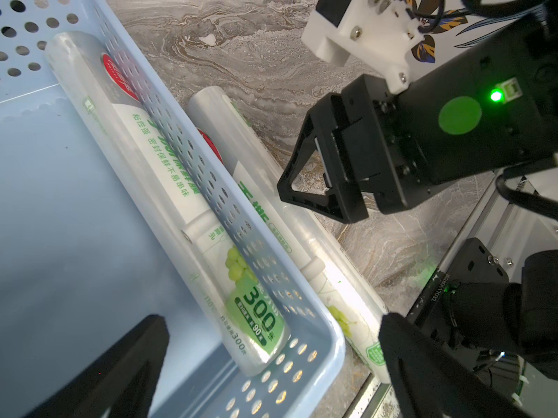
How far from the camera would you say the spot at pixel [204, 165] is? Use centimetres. 16.9cm, roughly.
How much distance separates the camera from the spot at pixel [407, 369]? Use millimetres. Depth: 85mm.
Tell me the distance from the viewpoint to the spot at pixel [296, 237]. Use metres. Maybe 0.219m.
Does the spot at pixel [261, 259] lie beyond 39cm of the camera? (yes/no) No.
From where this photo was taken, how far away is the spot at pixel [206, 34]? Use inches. 11.3in.
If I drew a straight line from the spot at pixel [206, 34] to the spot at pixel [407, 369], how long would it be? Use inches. Around 14.1in.
